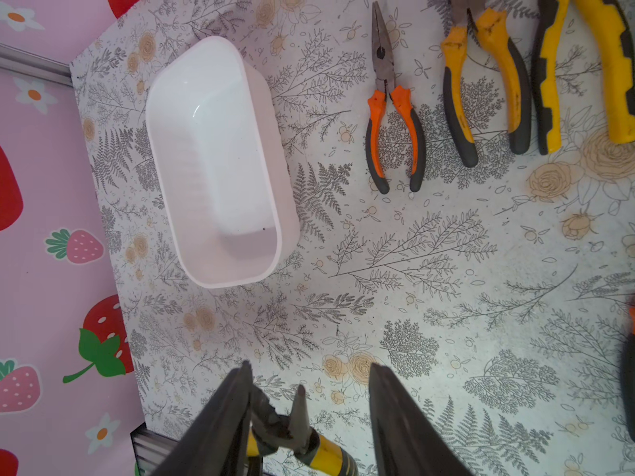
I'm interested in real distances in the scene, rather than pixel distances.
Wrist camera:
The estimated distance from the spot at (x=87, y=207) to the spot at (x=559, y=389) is 0.804 metres.
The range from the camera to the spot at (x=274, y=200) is 0.268 metres.
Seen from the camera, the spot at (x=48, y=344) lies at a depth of 0.485 metres.
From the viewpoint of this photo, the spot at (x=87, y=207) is 0.558 metres away.
